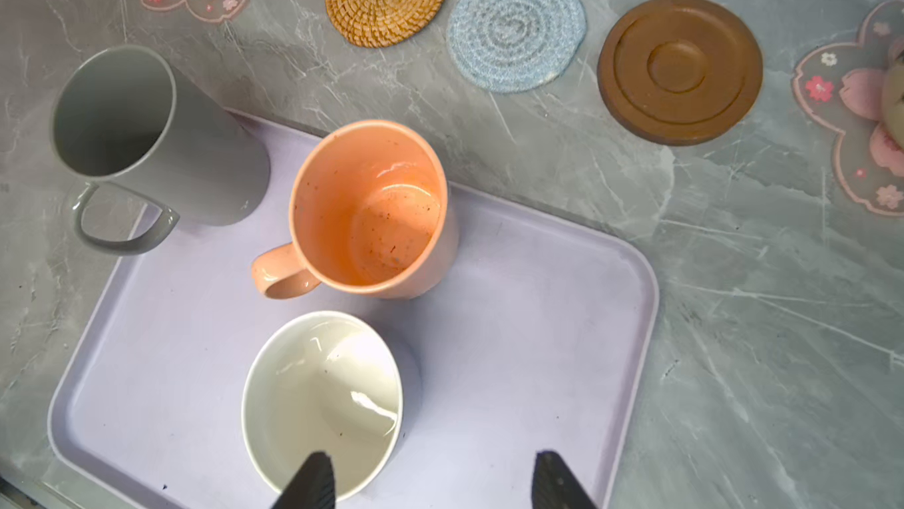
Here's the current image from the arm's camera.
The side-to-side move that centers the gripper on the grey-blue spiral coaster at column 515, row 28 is 7.1 cm right.
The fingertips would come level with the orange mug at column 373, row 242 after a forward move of 22.0 cm.
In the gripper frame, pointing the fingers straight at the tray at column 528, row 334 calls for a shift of 6.9 cm right and 11.5 cm down.
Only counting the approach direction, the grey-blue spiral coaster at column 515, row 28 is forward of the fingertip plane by 31.7 cm.
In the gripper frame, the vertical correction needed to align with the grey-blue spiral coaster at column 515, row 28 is 5.3 cm up.
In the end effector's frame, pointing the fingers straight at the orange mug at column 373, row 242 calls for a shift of 3.8 cm left and 7.3 cm down.
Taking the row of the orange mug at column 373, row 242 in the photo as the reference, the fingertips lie below it.
